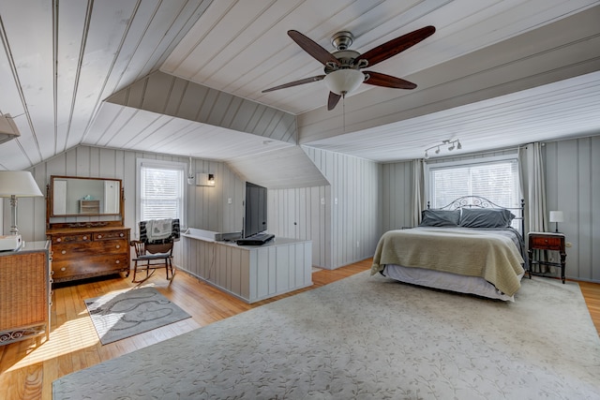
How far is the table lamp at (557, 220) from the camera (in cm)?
412.5
